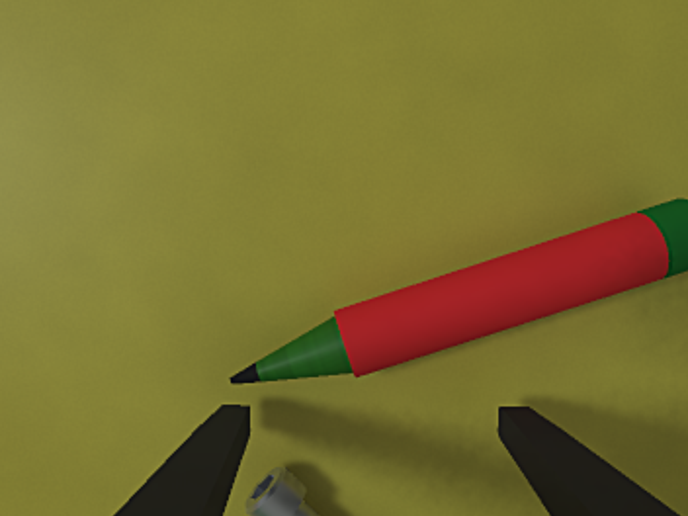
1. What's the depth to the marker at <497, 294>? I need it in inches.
5.3
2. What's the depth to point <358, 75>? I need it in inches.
5.8
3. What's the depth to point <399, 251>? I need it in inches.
6.0
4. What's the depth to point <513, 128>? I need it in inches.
5.9
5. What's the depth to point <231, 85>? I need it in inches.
5.7
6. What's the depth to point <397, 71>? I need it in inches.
5.8
